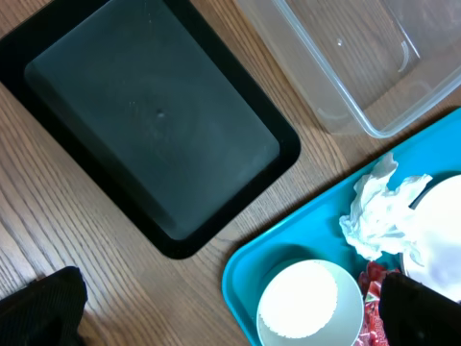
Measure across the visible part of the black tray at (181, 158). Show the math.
Actual size ≈ 20.5 cm
Edge pixels: (79, 163), (218, 37)
Size in the image = √((218 - 79)² + (163 - 37)²) = 188 px
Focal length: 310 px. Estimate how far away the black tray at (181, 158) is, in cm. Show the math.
Distance from the camera = focal length × actual size / size in the image = 310 × 20.5 / 188 = 33.8 cm
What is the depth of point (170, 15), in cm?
34.4
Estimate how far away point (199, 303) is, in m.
0.358
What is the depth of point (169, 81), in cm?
34.5
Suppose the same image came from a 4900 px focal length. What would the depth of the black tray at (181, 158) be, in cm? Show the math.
Distance from the camera = focal length × actual size / size in the image = 4900 × 20.5 / 188 = 534.3 cm
